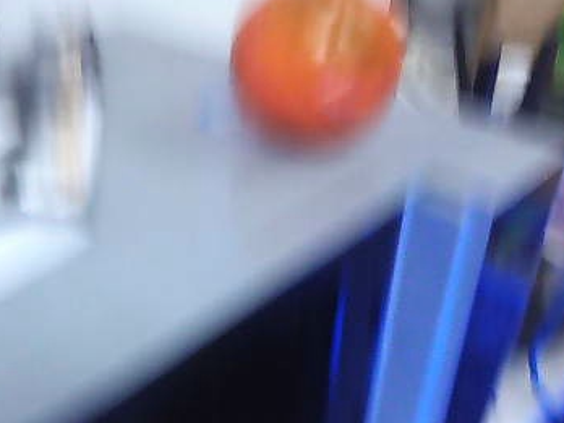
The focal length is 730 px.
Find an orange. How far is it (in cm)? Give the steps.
Position in the image: (315, 57)
Edges: (232, 61), (402, 61)
Size in pixels = 402 - 232 = 170 px
Actual size ≈ 7.2 cm
Depth = focal length × actual size / size in pixels = 730 × 7.2 / 170 = 30.9 cm
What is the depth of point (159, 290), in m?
0.255
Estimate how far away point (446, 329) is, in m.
0.334
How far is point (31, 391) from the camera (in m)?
0.214
